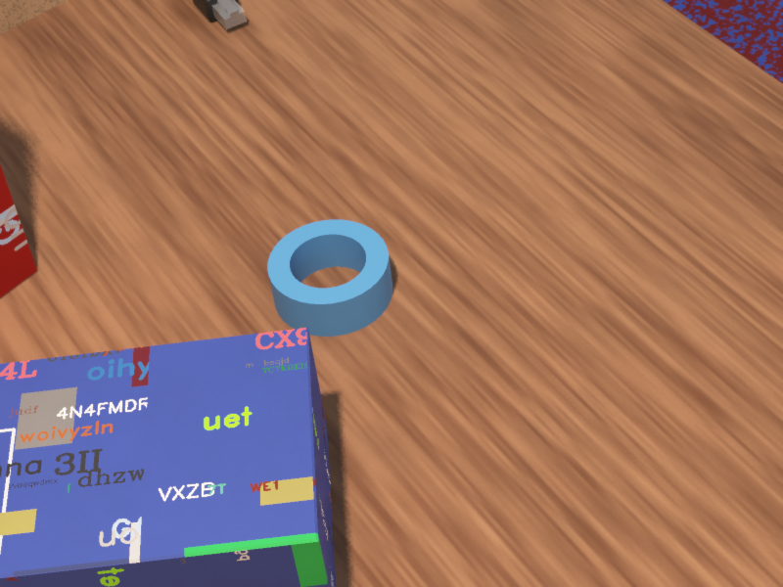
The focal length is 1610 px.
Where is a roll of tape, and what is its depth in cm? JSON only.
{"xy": [336, 301], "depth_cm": 64.8}
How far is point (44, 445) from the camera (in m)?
0.557
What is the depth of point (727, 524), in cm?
57.6
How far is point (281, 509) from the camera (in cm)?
52.7
